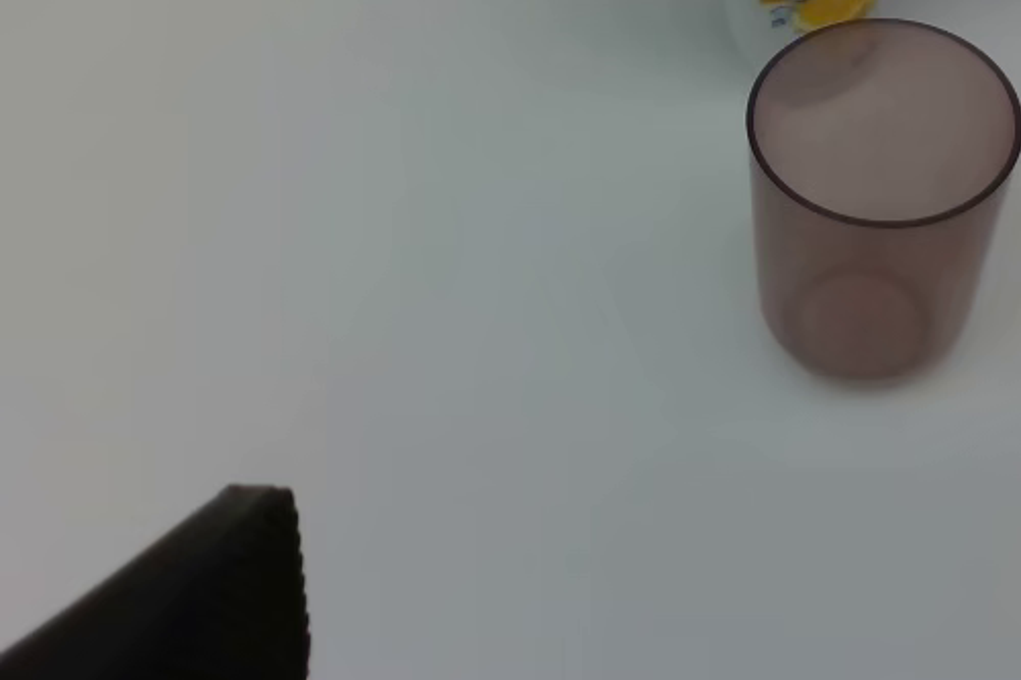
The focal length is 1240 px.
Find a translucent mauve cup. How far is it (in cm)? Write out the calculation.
Position in the image: (885, 195)
Edge pixels: (884, 19), (884, 382)
Size in pixels = 382 - 19 = 363 px
Real size: about 11.0 cm
Distance = focal length * real size / size in pixels = 1240 * 11.0 / 363 = 37.6 cm
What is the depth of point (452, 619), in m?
0.353
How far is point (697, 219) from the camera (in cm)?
42.9
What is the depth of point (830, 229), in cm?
31.1
